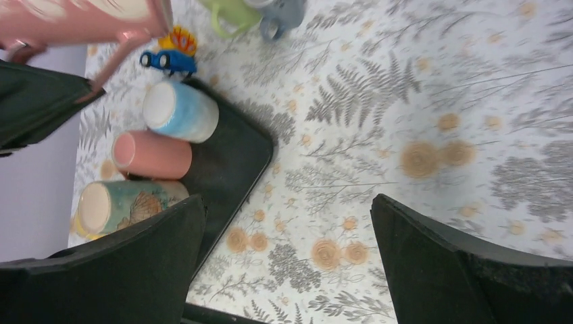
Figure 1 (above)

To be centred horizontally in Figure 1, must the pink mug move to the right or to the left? Right
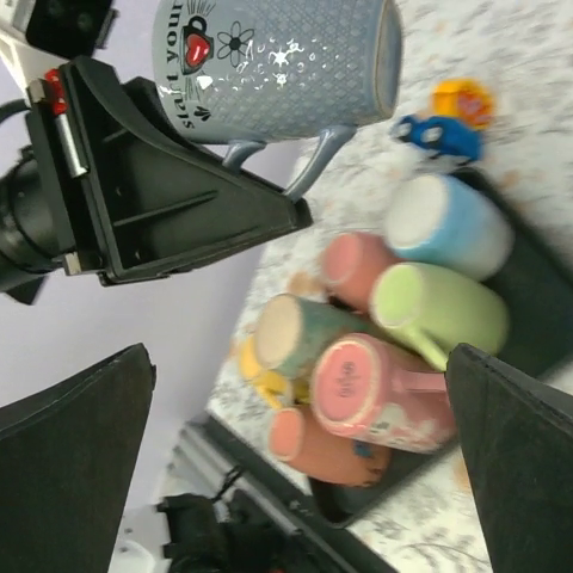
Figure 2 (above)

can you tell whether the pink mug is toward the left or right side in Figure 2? Right
